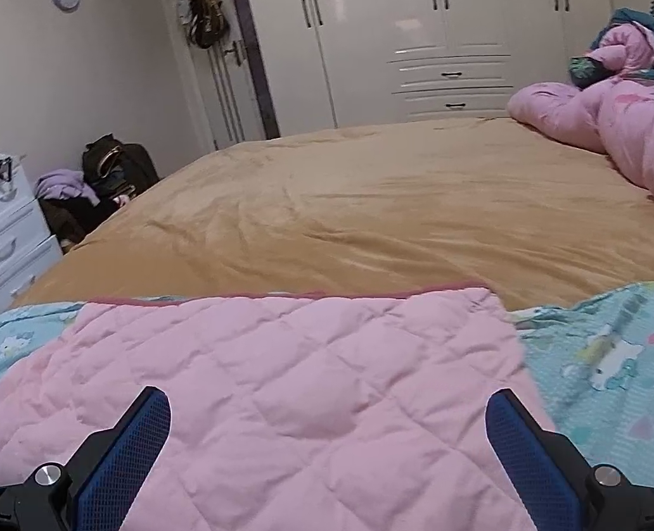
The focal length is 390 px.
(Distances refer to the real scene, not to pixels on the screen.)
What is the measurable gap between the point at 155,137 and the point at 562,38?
9.873 feet

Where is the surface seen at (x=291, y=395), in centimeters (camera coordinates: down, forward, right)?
(9.5, 27.1, -2.6)

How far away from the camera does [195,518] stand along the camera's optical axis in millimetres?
203

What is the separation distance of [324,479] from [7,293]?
1.688 metres

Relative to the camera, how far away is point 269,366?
29.9 cm

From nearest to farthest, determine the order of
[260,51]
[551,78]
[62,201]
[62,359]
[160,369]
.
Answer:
1. [160,369]
2. [62,359]
3. [62,201]
4. [551,78]
5. [260,51]

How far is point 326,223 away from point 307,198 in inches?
6.73

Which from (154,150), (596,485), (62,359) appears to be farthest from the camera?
(154,150)

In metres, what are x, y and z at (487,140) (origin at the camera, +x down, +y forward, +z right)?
(-0.409, 1.131, 0.514)

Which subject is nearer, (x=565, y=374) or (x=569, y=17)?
(x=565, y=374)

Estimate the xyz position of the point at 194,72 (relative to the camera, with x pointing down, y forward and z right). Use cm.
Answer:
(-170.7, 297.3, -116.1)

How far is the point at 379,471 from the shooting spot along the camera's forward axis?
212 mm

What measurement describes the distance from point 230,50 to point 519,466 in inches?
121.79

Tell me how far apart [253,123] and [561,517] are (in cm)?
310.2

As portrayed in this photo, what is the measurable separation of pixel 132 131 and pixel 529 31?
2.795 meters

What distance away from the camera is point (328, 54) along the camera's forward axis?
88.47 inches

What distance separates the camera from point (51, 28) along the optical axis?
1.619 metres

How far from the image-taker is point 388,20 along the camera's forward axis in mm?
2051

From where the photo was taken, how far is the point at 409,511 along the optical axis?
7.34 inches

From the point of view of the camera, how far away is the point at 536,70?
1.992m

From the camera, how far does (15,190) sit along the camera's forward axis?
128.1 cm

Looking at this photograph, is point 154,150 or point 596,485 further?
point 154,150

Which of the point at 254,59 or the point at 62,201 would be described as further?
the point at 254,59
